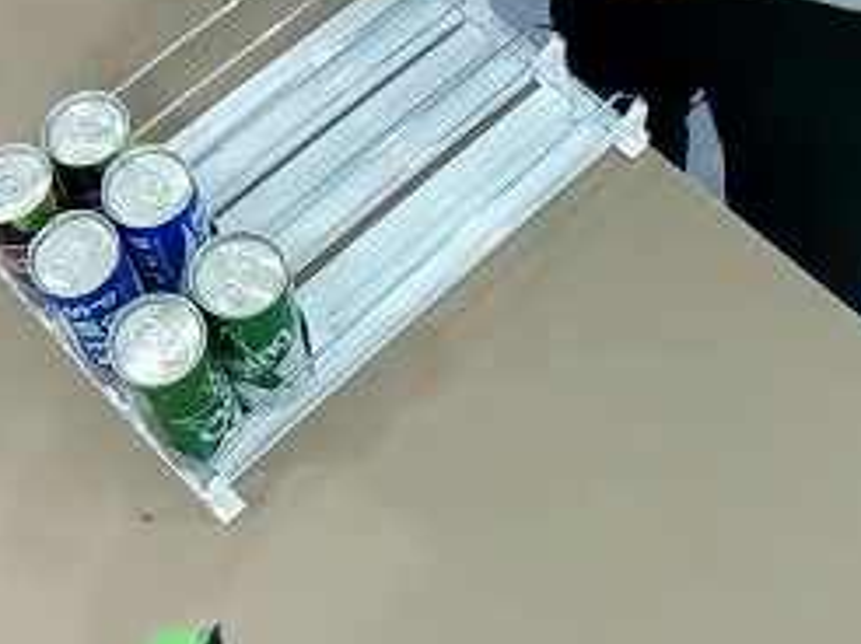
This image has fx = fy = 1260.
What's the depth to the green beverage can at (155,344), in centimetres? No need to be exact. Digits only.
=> 62
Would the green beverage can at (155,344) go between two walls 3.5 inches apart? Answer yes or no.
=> Yes
